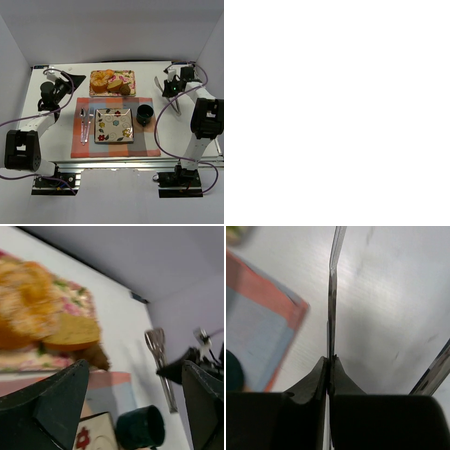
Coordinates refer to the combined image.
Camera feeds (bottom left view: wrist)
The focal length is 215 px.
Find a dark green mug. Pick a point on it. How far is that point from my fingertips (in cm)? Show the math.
Where the fingertips would meet: at (134, 364), depth: about 14.9 cm
Dark green mug: at (140, 428), depth: about 44.9 cm
Forward = object depth - fingertip depth = 44.9 - 14.9 = 30.0 cm
Right of the fingertips: about 0.3 cm
Down from the fingertips: about 16.9 cm
Straight-line distance = sqrt(forward^2 + right^2 + down^2) = sqrt(30.0^2 + 0.3^2 + 16.9^2) = 34.4 cm
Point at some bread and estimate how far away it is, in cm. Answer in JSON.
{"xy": [72, 331], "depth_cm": 39.6}
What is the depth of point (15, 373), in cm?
32.6
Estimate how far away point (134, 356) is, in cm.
68.4
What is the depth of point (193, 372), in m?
0.12
